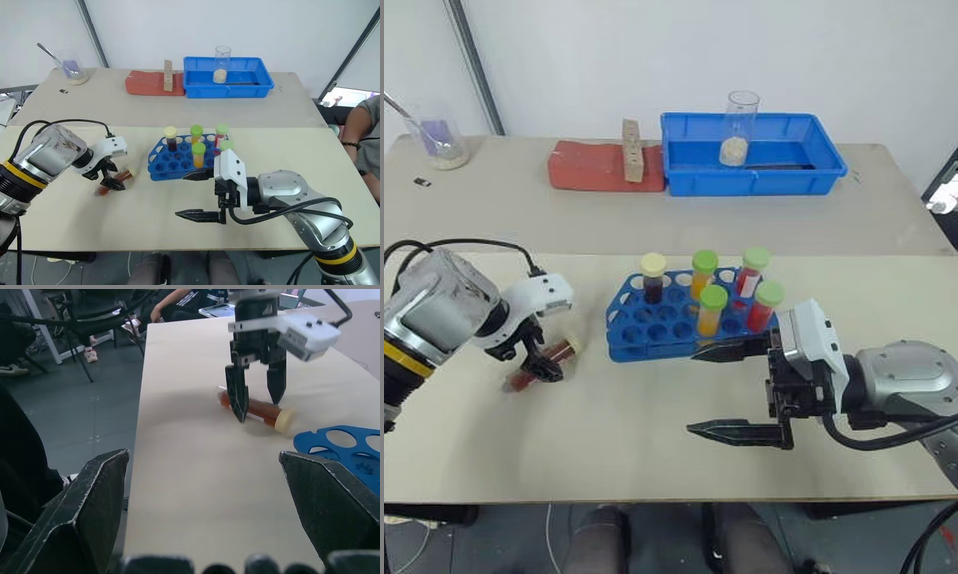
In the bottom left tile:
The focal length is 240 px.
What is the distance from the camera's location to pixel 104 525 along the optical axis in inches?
2.73

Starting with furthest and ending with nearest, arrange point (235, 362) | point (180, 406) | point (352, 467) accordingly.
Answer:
point (180, 406)
point (235, 362)
point (352, 467)

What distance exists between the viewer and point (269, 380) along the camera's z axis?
0.32m

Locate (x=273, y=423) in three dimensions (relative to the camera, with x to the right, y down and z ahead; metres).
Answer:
(0.108, -0.009, 0.295)

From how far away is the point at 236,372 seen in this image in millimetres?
282

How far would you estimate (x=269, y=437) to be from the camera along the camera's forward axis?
0.30 meters

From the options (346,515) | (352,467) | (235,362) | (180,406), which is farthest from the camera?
(180,406)

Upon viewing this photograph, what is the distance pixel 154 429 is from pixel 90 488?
0.872 feet

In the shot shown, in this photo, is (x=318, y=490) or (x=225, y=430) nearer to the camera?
(x=318, y=490)

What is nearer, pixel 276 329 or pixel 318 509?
pixel 318 509

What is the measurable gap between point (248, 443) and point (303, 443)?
68mm

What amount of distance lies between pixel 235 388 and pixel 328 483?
0.23 m

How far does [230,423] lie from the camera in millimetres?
322

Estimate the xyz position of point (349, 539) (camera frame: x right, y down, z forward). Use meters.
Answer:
(0.044, 0.029, 0.063)

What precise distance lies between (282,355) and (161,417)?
7.13 inches

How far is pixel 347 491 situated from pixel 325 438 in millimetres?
203

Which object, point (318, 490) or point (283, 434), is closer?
point (318, 490)

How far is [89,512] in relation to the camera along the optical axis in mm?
61

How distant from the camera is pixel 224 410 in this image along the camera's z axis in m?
0.34

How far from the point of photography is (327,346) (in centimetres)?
22.5

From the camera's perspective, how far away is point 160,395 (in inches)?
15.30

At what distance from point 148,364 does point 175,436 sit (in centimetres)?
22.7

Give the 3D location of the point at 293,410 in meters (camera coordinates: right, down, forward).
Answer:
(0.131, -0.027, 0.290)
